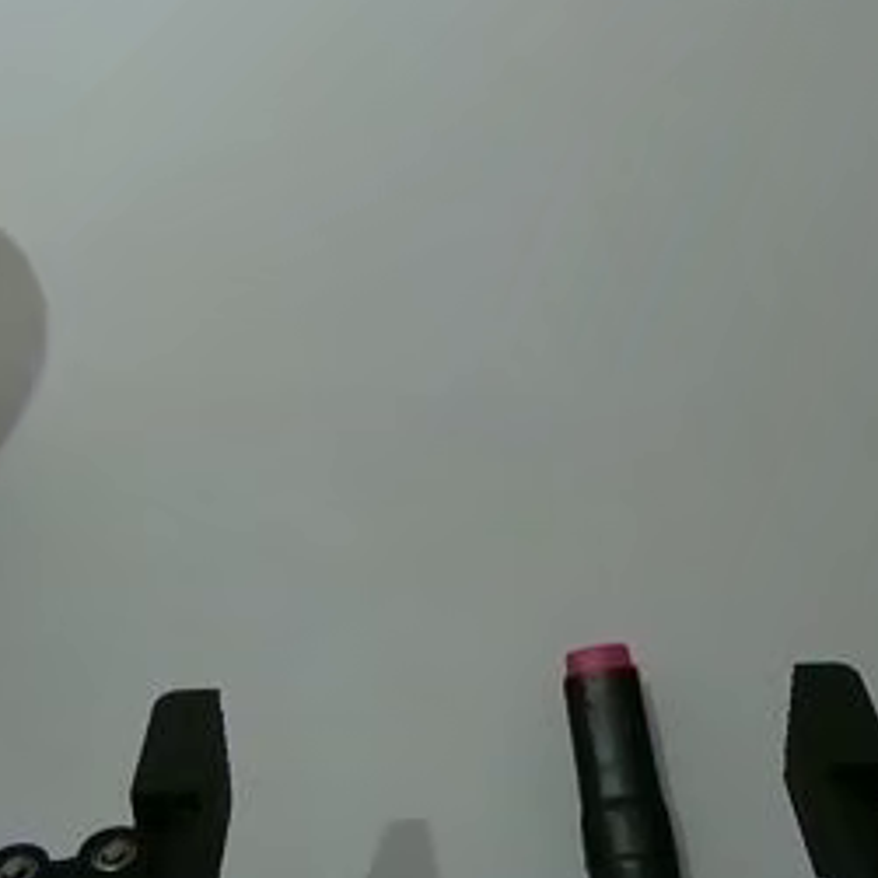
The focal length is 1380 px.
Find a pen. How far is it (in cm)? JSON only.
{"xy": [624, 820], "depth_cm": 23.6}
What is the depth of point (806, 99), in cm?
34.4
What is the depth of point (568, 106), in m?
0.350
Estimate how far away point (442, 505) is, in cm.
29.3
